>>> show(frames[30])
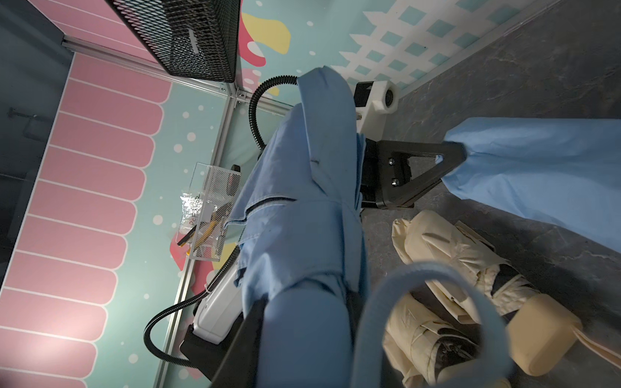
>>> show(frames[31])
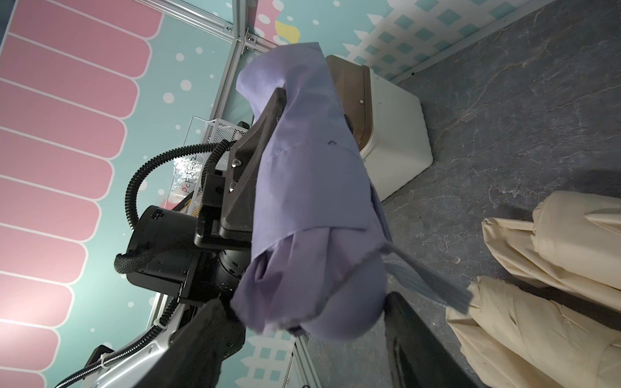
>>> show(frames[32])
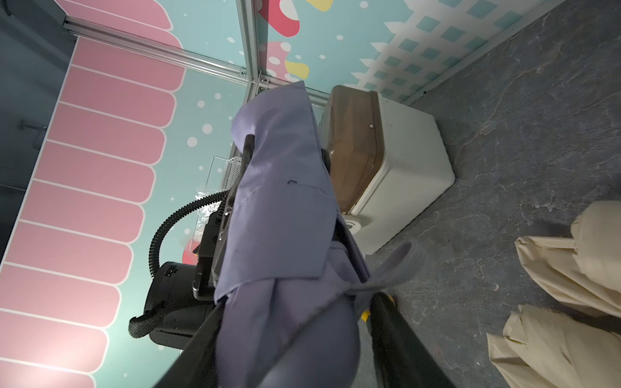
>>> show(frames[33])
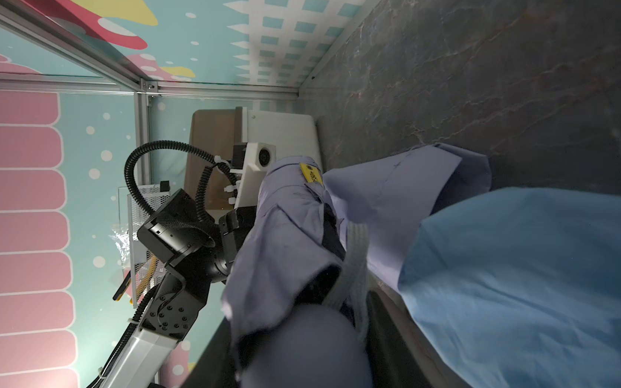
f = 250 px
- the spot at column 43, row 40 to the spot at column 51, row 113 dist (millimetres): 429
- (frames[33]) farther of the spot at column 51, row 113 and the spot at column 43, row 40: spot at column 51, row 113
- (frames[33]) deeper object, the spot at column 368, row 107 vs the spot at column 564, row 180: spot at column 368, row 107
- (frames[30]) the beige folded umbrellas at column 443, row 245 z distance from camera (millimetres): 289
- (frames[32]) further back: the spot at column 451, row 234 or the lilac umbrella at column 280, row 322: spot at column 451, row 234
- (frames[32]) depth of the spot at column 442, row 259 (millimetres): 429
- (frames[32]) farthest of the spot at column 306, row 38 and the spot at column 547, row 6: spot at column 306, row 38
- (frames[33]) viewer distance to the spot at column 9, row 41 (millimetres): 418
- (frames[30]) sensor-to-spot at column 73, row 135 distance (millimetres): 754
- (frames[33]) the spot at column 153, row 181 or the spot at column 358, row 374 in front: spot at column 358, row 374
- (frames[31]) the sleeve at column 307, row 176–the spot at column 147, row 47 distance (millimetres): 773
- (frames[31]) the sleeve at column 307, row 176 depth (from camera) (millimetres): 105
